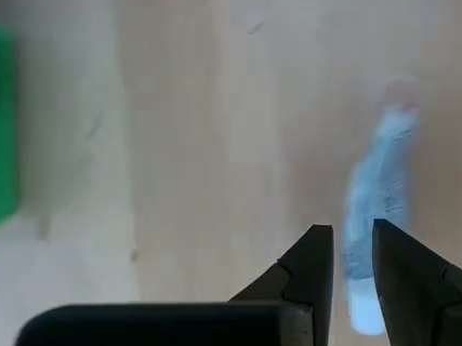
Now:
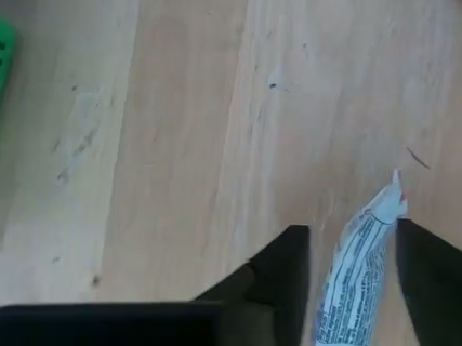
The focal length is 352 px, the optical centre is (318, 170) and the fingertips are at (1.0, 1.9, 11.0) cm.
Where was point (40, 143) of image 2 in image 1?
[57, 136]
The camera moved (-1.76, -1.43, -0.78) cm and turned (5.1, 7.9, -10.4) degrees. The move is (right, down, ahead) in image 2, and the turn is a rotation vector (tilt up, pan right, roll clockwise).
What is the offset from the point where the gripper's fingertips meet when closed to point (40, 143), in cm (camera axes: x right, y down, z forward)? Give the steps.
In image 1: (57, 136)
Lens distortion: small
Without the rotation = (57, 136) rotated by (-5.1, -7.9, 10.4) degrees = (-14, 109)
Parallax in x = -14 - 40 = -54 px
Pixels from centre = -14 - 318 = -332 px
Depth = (focal length * move right - pixels from centre * move ahead) / parallax = (352 * (-1.76) - (-332) * (-0.78)) / (-54) = (-619.52 - 258.96) / (-54) = -878.48 / (-54) = 16.3 cm
Right of the camera ≈ -13.1 cm
Down from the camera ≈ -1.3 cm
Offset = (right, down, depth) - fingertips = (-13.1, -1.3, 16.3) - (1.0, 1.9, 11.0) = (-14.1, -3.2, 5.3) cm
Between the fingers? no
